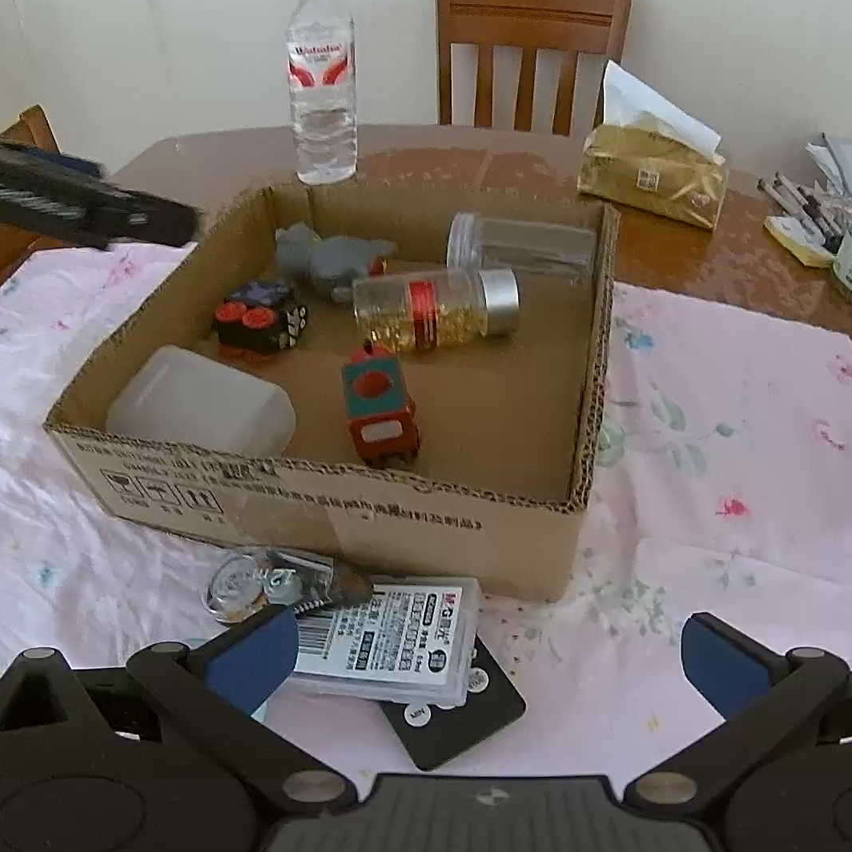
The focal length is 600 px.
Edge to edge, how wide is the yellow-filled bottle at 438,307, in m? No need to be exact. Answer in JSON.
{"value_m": 0.04}

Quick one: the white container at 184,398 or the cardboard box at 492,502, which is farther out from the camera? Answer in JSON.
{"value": "white container"}

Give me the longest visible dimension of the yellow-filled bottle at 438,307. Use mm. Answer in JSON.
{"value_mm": 91}

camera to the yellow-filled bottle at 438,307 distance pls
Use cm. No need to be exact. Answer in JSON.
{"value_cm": 31}

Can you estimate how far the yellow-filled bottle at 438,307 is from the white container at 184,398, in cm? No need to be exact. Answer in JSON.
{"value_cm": 14}

